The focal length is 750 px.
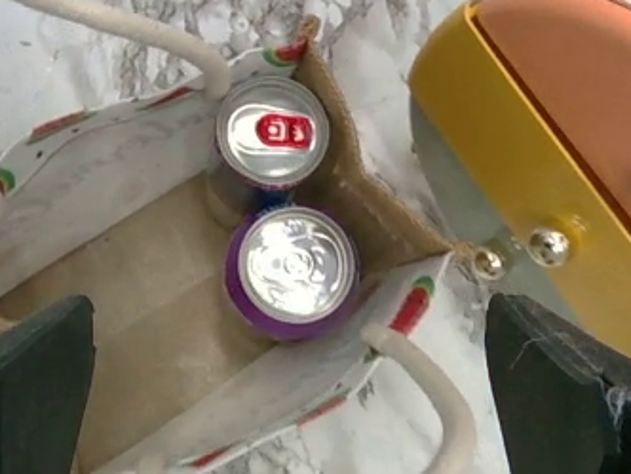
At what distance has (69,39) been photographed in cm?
46.7

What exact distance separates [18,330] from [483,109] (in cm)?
27.1

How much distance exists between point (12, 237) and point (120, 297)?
8.4cm

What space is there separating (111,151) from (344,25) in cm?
21.0

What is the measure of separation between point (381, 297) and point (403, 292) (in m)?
0.025

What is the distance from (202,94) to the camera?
33.2cm

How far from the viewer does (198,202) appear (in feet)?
1.504

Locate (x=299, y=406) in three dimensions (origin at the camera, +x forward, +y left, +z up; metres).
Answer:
(0.324, 0.007, -0.073)

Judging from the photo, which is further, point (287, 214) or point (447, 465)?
point (287, 214)

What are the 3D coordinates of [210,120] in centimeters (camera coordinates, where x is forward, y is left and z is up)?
(36.7, 5.2, 5.7)

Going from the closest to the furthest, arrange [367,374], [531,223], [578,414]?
[578,414]
[367,374]
[531,223]

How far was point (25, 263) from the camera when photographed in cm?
41.4

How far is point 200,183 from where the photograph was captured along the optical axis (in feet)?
1.506

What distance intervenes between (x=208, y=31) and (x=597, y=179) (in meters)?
0.274

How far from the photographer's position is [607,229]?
32.5 cm

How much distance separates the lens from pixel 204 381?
0.443 m

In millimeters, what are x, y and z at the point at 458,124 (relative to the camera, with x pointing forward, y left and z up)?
(374, -72, 56)

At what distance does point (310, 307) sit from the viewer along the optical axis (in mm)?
348

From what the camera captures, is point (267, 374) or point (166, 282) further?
point (166, 282)

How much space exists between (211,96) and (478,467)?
0.287 meters

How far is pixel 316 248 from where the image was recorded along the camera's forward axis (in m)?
0.353

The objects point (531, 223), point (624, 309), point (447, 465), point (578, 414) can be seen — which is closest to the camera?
point (578, 414)

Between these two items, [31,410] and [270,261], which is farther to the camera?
[270,261]
